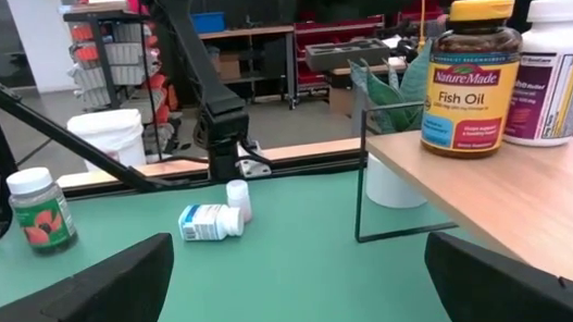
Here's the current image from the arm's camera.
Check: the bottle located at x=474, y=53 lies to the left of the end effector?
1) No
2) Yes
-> 1
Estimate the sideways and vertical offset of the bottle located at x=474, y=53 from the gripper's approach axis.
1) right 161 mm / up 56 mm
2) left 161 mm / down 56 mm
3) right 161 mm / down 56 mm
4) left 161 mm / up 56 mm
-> 1
